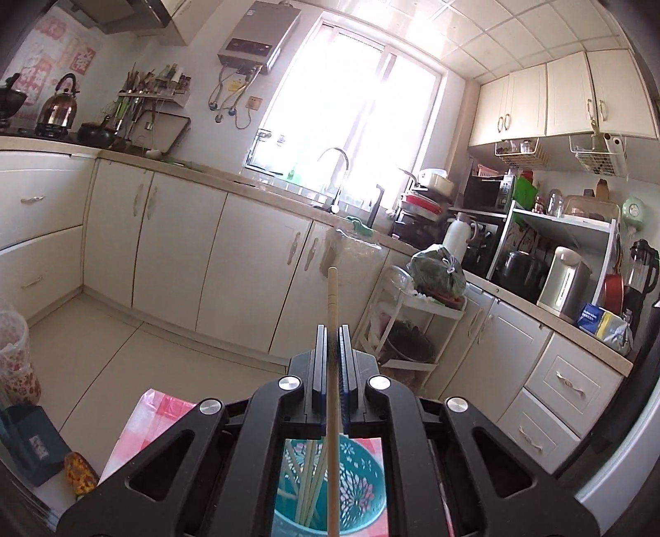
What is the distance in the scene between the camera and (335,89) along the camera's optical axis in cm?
141.3

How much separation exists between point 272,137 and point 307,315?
3.626 ft

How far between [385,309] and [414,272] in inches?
7.54

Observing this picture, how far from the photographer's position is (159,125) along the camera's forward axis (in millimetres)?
1121

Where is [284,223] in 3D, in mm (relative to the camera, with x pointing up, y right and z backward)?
(183, -179, -1010)

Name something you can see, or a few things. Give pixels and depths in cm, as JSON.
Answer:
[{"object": "blue basket", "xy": [359, 475], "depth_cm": 20.2}]

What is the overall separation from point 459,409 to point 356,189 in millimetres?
1652

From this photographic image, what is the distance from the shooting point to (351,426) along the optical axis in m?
0.067

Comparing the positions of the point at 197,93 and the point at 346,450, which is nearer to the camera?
the point at 346,450

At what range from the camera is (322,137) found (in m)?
1.486

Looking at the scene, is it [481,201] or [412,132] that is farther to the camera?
[412,132]

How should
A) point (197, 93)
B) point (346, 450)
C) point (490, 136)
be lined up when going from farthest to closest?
1. point (490, 136)
2. point (197, 93)
3. point (346, 450)

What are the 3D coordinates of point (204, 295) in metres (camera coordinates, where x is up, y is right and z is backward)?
(-0.120, -0.547, -1.029)

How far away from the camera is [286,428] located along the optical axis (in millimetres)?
66

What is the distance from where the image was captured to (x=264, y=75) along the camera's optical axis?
1.237 metres

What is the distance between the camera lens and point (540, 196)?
105.7cm

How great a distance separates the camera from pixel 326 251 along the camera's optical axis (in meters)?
1.040

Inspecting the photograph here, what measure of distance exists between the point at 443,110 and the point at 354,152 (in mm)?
817
